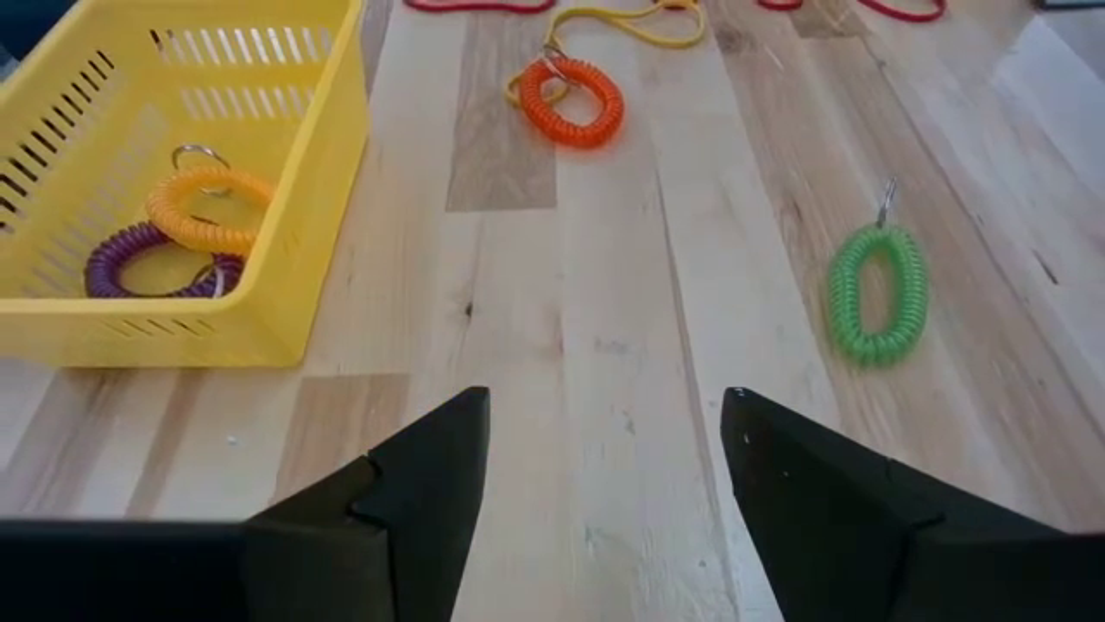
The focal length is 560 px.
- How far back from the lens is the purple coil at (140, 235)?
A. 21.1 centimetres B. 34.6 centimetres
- A. 21.1 centimetres
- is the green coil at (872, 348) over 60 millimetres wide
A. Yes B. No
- B. No
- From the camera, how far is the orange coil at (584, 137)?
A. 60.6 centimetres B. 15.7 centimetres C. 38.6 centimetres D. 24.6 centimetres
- D. 24.6 centimetres
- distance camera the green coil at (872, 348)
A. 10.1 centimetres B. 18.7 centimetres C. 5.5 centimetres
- B. 18.7 centimetres
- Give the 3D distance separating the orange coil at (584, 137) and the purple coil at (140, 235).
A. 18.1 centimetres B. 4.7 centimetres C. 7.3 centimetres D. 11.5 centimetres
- A. 18.1 centimetres
